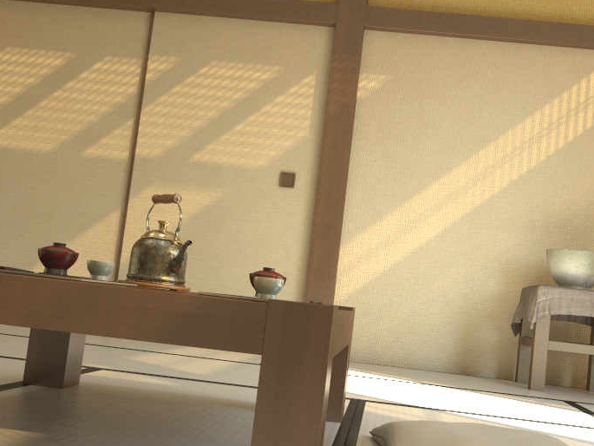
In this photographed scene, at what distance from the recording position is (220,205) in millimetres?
5212

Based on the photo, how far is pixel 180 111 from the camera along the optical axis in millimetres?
5318

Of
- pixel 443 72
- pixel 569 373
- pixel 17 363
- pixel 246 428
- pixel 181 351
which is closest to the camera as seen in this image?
pixel 246 428

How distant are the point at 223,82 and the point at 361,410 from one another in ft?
10.5

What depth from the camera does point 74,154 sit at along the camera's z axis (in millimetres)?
5397

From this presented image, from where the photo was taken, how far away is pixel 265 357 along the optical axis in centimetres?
149

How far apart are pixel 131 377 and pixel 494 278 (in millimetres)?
2812

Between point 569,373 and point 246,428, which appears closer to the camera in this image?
point 246,428

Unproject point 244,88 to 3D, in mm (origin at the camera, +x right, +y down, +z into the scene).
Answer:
(-352, -919, 5284)

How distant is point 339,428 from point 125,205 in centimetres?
341

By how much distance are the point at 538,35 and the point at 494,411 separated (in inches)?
116

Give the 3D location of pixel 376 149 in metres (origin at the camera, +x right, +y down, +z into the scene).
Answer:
(0.53, -0.49, 5.12)

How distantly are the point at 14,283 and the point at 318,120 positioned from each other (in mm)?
3787

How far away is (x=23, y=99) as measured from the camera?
18.0ft

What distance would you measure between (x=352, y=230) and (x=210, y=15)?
1779 mm

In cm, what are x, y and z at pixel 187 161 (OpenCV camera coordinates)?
(-74, -41, 527)

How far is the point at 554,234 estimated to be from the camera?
4928 millimetres

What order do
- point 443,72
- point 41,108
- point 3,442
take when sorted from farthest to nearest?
point 41,108
point 443,72
point 3,442

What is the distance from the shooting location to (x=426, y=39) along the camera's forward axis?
5169 millimetres

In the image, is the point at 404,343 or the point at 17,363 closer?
the point at 17,363

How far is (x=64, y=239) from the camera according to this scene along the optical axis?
5.34 m

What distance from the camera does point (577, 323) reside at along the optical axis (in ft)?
15.9

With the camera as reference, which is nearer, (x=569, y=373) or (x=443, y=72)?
(x=569, y=373)
